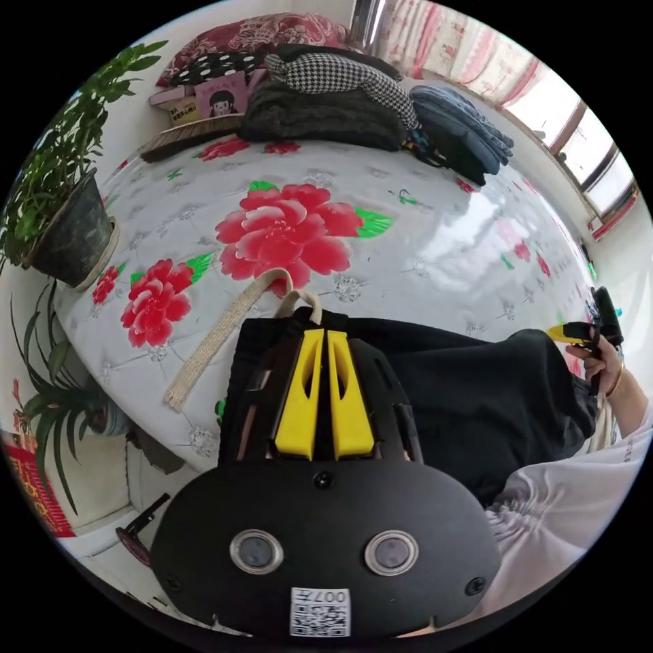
how much behind the spot at (x=182, y=417) is the spot at (x=220, y=224)
Round it.
Answer: 7 centimeters.
what is distance of the spot at (x=365, y=265) to the camera
Round it.
Answer: 23 centimeters.
Estimate the distance between the camera and the spot at (x=231, y=357). Round it.
Answer: 18 centimeters.
Check if the spot at (x=190, y=336) is closer to camera than the spot at (x=344, y=191).
Answer: Yes.
i need the depth for the spot at (x=236, y=218)
Round it.
Answer: 23 centimeters.
Estimate, in the real 3D scene, the distance from the spot at (x=236, y=218) to the spot at (x=220, y=224). Round it.
Answer: 3 centimeters.
